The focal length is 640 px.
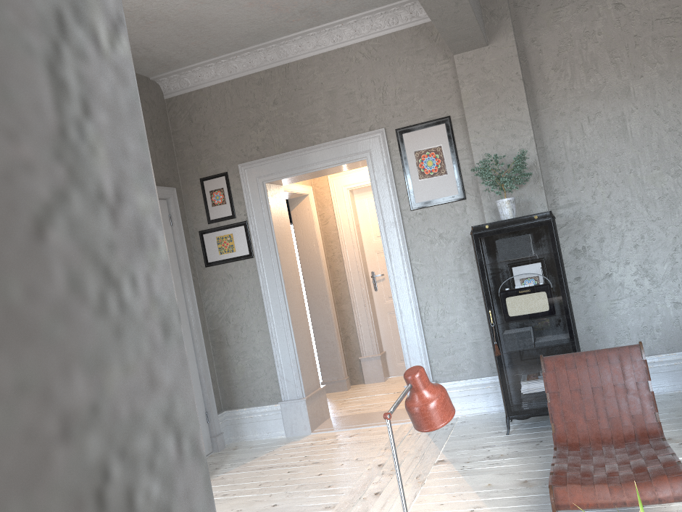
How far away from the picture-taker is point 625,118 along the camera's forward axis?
4.62 metres

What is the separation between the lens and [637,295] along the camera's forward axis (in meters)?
4.65

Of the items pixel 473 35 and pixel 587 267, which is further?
pixel 587 267

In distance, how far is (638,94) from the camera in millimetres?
4578

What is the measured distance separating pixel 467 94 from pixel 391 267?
1492mm

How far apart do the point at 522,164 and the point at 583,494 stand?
2.70 m

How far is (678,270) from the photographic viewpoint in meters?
4.55

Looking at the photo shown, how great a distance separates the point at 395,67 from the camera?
17.0 ft

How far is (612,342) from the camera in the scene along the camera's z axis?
186 inches

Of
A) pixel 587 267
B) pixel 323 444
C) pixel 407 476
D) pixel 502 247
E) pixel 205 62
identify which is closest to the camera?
pixel 407 476

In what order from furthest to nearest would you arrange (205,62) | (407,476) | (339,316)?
(339,316) → (205,62) → (407,476)

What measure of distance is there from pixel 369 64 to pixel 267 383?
9.37ft

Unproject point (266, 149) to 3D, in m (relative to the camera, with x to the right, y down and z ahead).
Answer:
(-0.64, -0.92, 5.58)

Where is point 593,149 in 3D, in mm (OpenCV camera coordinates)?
(1887, -800, 4702)

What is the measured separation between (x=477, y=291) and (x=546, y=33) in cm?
204

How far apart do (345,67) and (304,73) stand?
14.3 inches

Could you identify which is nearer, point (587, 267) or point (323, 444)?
point (587, 267)

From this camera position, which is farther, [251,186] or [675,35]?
[251,186]

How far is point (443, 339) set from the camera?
5150 millimetres

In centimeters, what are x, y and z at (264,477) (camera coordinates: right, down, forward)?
(-54, 156, 458)

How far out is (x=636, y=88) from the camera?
458 centimetres

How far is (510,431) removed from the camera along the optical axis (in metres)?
4.46

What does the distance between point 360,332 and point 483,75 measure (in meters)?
3.47
